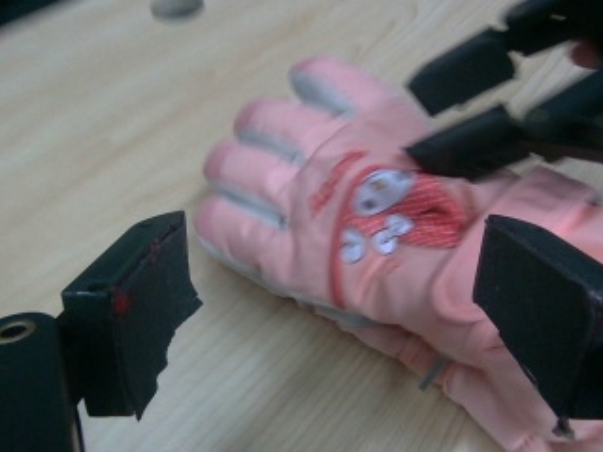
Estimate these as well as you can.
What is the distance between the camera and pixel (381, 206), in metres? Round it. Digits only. 0.15
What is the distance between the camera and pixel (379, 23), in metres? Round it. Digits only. 0.35
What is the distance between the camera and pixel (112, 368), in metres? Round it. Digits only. 0.06
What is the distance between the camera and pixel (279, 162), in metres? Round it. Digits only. 0.17
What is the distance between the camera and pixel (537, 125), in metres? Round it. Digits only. 0.13
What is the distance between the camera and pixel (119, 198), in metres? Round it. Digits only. 0.25
